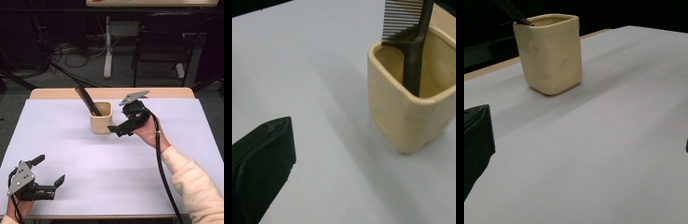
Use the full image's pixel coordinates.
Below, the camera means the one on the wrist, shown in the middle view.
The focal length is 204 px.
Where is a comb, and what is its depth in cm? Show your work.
Pixel: (411, 42)
Edge pixels: (382, 43), (422, 47)
Apparent span = sqrt((422 - 382)**2 + (47 - 43)**2) = 40 px
Real span ~ 4.0 cm
Depth = focal length * real span / apparent span = 204 * 4.0 / 40 = 20.4 cm
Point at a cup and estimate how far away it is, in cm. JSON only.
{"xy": [421, 102], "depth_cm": 14.9}
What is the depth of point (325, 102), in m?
0.286
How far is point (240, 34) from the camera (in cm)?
36.6
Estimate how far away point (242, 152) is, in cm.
5.9
